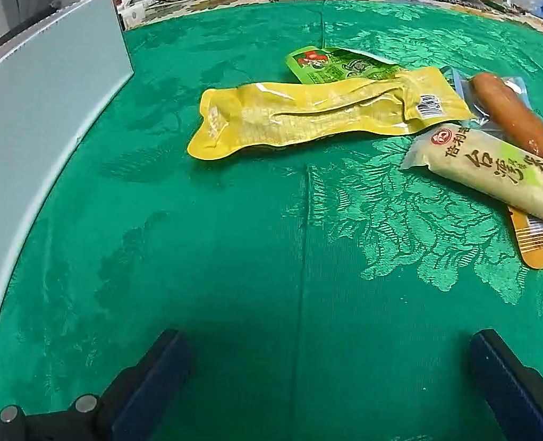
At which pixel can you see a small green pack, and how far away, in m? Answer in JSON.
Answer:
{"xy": [339, 66], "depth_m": 0.212}

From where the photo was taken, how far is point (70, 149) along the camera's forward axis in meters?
0.219

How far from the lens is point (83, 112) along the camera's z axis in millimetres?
234

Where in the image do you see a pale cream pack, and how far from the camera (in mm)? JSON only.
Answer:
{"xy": [509, 174], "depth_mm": 122}

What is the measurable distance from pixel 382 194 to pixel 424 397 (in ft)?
0.307

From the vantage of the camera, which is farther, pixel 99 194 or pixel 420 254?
pixel 99 194

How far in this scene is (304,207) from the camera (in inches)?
5.96

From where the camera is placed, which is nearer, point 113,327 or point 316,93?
point 113,327

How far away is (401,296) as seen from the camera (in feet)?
0.382

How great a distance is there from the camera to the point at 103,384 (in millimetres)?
110

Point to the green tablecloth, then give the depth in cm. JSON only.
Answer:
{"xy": [270, 277], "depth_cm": 13.1}

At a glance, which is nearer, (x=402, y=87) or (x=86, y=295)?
(x=86, y=295)

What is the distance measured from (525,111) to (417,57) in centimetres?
12.4

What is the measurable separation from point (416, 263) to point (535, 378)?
7.0 centimetres

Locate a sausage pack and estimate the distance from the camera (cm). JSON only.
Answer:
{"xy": [517, 120], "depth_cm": 15.3}

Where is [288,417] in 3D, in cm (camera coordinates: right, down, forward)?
(0.3, 6.5, 9.6)

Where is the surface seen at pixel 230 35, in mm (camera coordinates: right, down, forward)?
(-54, -209, 329)

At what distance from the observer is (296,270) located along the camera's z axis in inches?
5.16

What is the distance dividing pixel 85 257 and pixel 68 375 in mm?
63

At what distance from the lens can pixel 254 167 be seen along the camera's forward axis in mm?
174

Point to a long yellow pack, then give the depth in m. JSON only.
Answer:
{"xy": [323, 115], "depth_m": 0.170}

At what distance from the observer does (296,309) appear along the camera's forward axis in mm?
120
